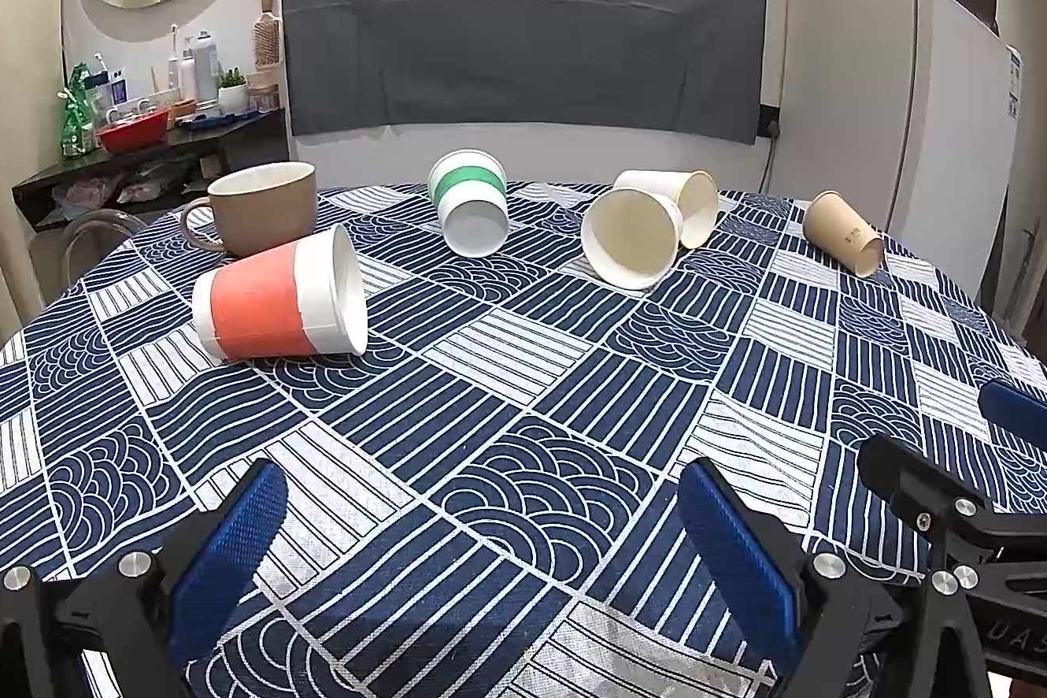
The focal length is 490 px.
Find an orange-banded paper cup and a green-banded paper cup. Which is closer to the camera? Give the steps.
Orange-banded paper cup: pixel (294, 298), depth ~ 23.4 cm
Green-banded paper cup: pixel (465, 181), depth ~ 38.7 cm
Comparison: 23.4 < 38.7
Closer to the camera: orange-banded paper cup
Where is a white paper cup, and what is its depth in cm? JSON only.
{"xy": [631, 231], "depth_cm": 34.5}
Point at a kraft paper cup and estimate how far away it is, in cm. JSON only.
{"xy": [833, 227], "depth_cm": 40.6}
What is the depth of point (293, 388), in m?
0.25
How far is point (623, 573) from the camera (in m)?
0.16
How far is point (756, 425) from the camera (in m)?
0.22
